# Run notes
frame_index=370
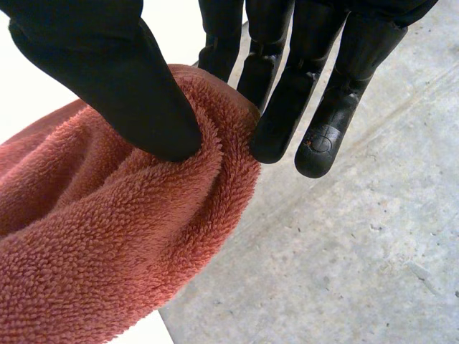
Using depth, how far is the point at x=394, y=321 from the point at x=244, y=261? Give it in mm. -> 347 mm
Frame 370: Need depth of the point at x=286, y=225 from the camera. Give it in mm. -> 720 mm
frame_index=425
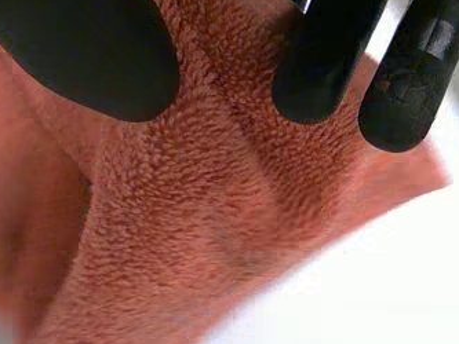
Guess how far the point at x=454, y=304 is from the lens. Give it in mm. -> 492 mm
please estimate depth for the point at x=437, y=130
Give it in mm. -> 626 mm
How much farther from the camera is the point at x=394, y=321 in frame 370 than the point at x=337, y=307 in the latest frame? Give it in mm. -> 188 mm
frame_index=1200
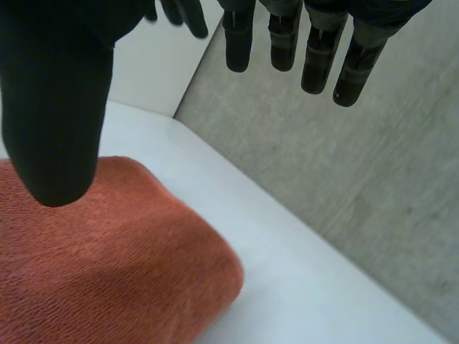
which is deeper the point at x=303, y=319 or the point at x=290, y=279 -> the point at x=290, y=279
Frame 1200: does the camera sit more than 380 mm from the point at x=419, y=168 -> yes
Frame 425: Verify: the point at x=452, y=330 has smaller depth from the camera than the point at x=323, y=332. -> no
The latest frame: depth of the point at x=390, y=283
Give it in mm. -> 536 mm
